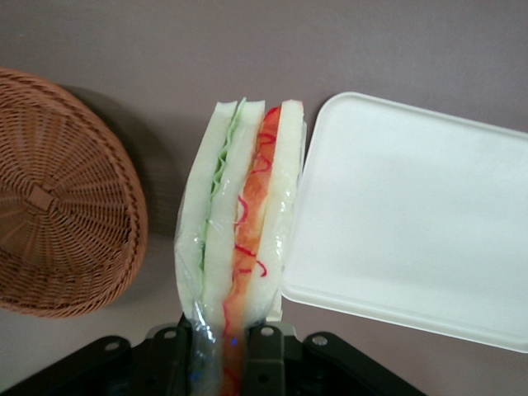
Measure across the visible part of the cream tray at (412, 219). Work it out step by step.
True span ≈ 27.5 cm
Opposite edges: (400, 325), (448, 115)
Span in the image = √((448 − 400)² + (325 − 115)²) = 215 px
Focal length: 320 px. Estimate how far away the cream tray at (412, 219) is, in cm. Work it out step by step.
Distance = focal length × true span ÷ span in the image = 320 × 27.5 ÷ 215 = 40.9 cm
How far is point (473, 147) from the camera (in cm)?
35.2
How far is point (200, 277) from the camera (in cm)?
12.9
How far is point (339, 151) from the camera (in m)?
0.362
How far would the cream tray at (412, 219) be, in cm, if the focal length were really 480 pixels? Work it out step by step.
Distance = focal length × true span ÷ span in the image = 480 × 27.5 ÷ 215 = 61.4 cm
